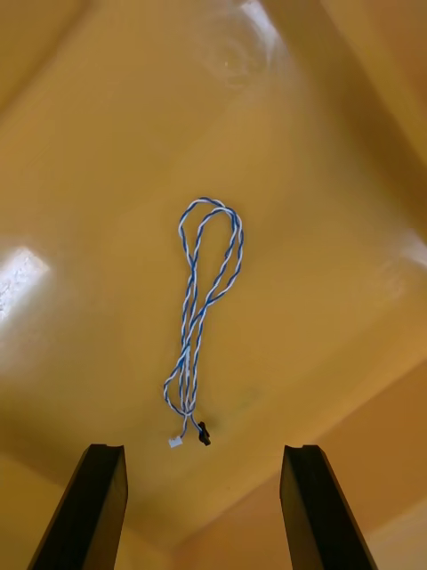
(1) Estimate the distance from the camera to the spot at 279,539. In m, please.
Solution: Roughly 0.221 m from the viewpoint.
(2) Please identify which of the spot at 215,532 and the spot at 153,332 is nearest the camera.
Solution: I'd say the spot at 153,332.
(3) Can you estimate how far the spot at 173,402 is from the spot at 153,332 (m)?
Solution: Approximately 0.051 m.
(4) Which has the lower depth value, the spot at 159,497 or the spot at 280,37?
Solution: The spot at 280,37, by the look of it.
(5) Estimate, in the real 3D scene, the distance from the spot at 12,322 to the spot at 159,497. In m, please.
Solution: About 0.161 m, straight-line.
